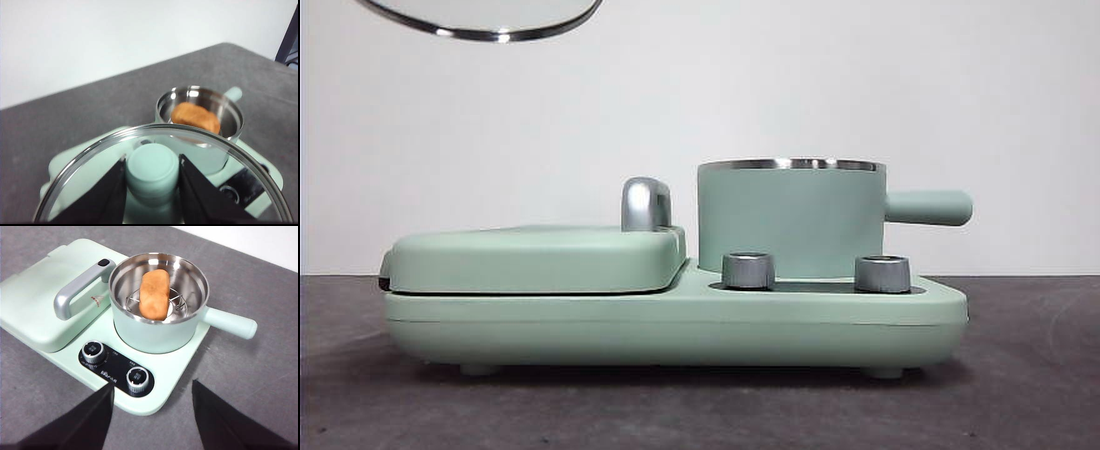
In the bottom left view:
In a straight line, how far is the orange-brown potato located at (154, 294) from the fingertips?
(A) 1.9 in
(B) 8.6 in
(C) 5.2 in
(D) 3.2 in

B

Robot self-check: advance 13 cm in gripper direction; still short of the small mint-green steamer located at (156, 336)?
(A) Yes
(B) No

A

